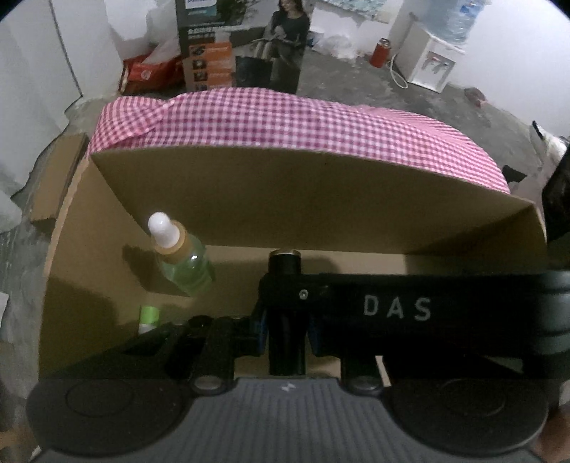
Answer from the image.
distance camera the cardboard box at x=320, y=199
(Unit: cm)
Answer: Depth: 15.8 centimeters.
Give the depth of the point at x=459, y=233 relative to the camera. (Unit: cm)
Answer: I'd say 19.5 centimeters.
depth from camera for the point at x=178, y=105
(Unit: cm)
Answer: Around 24.4 centimeters.
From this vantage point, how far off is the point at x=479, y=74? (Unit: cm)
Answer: Roughly 120.8 centimeters from the viewpoint.
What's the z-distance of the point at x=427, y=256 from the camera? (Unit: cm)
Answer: Roughly 23.8 centimeters from the viewpoint.
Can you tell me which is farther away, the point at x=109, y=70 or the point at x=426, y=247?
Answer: The point at x=109, y=70 is deeper.
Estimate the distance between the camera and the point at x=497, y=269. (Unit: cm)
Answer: It's about 18.6 centimeters away.
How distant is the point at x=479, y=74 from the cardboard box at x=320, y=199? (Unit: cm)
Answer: About 204.7 centimeters apart.
